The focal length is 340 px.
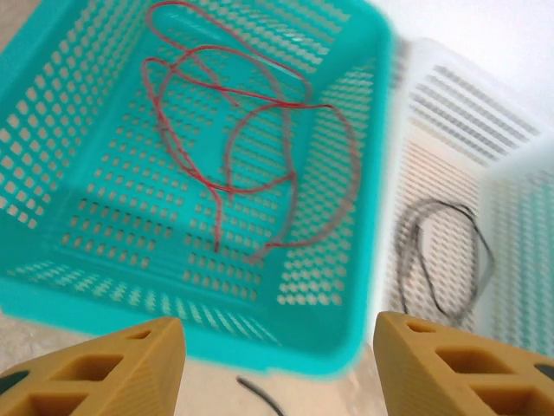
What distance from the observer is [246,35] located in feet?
1.231

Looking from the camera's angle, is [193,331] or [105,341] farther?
[193,331]

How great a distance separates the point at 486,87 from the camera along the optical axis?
0.392m

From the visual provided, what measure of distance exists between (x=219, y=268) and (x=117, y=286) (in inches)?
3.66

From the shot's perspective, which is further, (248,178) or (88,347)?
(248,178)

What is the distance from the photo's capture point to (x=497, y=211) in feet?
1.473

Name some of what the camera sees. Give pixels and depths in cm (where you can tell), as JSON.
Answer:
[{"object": "black cable", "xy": [425, 267]}, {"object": "white basket", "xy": [450, 113], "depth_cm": 42.4}, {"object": "teal basket", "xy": [234, 346], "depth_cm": 18.9}]

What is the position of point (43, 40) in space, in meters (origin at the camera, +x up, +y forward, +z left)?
(0.101, 0.204, 0.140)

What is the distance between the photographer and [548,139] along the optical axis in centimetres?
42.2

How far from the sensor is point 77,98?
257 millimetres

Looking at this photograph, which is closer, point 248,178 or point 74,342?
point 74,342

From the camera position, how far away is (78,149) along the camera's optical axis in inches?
10.85

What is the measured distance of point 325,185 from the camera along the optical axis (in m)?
0.319

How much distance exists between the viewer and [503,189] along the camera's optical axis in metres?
0.456

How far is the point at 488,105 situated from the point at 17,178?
1.577 ft

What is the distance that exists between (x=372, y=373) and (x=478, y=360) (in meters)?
0.300

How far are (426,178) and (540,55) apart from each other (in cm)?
22.5

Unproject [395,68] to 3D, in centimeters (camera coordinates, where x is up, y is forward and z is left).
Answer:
(14.3, 35.1, -12.7)
